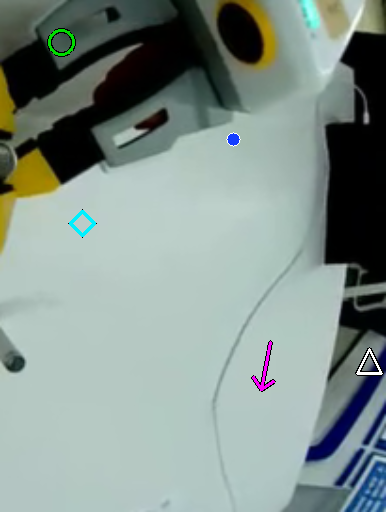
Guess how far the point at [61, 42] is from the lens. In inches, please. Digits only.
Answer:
4.8
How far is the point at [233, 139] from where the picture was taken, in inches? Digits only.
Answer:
13.4
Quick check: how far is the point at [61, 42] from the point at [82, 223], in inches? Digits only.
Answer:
5.3
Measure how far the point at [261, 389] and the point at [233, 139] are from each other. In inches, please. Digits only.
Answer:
14.3
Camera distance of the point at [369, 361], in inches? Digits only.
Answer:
140.6
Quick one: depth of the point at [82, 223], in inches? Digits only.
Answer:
9.5
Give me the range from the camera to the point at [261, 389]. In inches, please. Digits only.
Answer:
20.2
